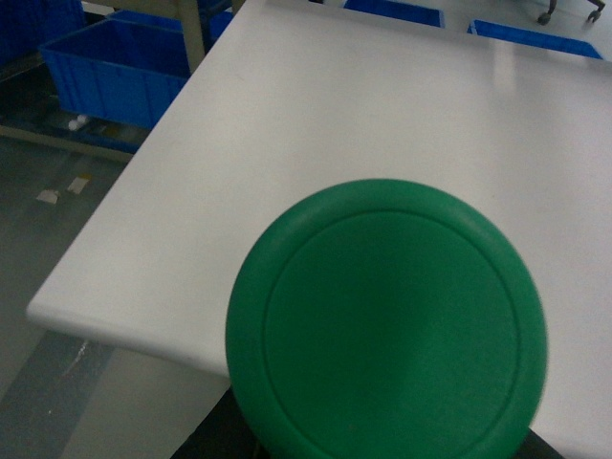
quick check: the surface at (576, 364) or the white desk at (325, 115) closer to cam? surface at (576, 364)
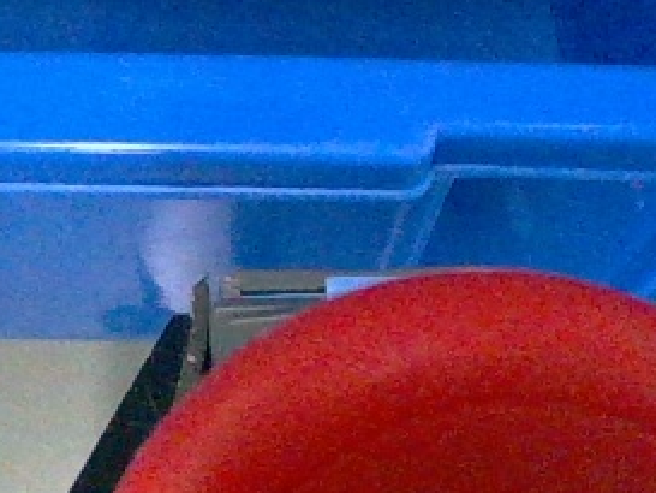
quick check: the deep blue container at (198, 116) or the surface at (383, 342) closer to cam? surface at (383, 342)
